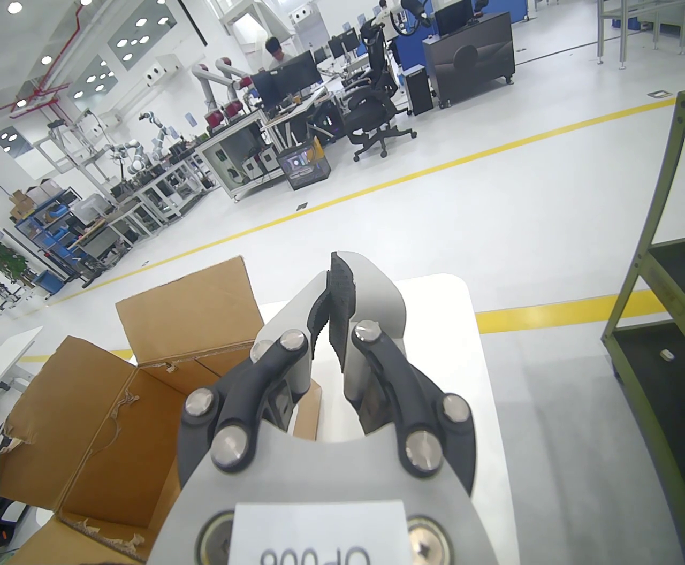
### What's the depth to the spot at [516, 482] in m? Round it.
0.7 metres

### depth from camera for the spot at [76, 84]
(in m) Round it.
5.2 metres

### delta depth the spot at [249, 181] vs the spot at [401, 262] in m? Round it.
2.2 metres

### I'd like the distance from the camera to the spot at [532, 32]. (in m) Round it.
3.4 metres

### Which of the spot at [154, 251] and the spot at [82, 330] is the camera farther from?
The spot at [154, 251]

